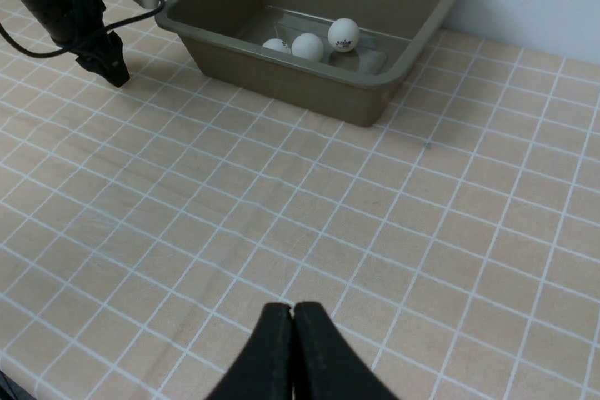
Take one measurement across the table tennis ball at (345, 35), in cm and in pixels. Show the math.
Actual size ~ 3.9 cm
Edges: (328, 35), (359, 35)
Apparent size = 359 - 328 = 31 px
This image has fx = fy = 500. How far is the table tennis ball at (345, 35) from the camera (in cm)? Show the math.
Depth = focal length * actual size / apparent size = 500 * 3.9 / 31 = 62.9 cm
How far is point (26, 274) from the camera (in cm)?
49.3
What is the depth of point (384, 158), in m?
0.537
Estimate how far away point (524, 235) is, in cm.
46.2
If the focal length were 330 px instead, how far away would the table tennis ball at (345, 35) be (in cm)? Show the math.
Depth = focal length * actual size / apparent size = 330 * 3.9 / 31 = 41.5 cm
